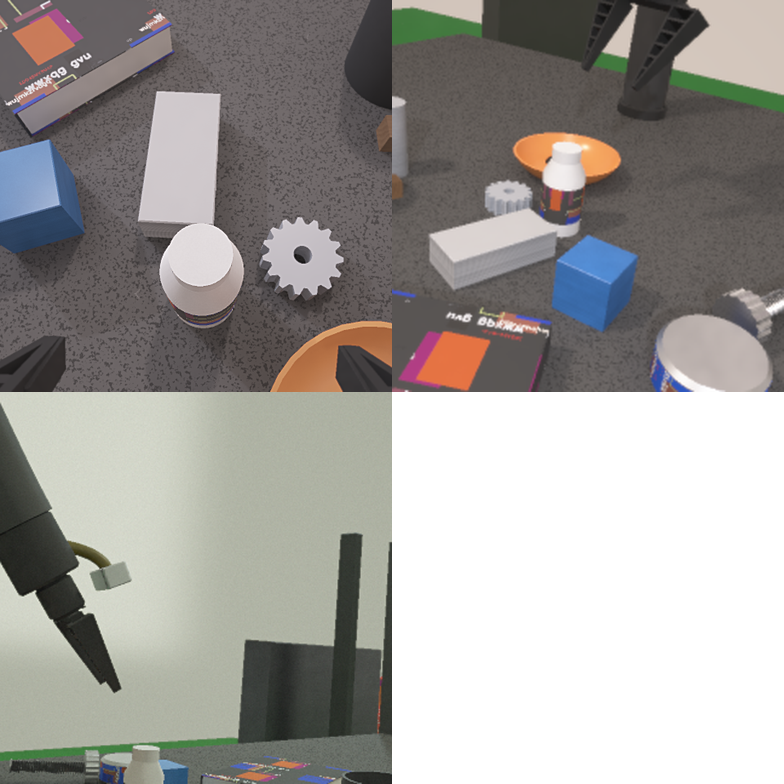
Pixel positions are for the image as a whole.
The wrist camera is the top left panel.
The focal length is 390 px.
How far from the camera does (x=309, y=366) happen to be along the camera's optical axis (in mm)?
226

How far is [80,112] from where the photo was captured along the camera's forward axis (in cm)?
33.3

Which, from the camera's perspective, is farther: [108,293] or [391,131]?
[391,131]

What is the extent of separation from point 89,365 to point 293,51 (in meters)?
0.307

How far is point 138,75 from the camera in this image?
0.348 metres

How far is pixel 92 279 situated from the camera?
27.1 cm

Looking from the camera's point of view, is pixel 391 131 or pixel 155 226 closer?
pixel 155 226

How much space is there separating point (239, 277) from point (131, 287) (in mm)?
98

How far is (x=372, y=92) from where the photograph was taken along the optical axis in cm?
31.9

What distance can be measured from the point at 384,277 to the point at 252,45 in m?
0.231

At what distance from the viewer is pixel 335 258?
252 mm

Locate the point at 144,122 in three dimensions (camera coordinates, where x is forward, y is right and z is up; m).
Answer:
(0.326, -0.043, 0.061)

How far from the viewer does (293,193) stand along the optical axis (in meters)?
0.294

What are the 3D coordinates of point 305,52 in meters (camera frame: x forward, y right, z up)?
(0.354, 0.100, 0.132)

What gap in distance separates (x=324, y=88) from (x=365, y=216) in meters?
0.122

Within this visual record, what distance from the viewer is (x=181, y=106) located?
29.3cm
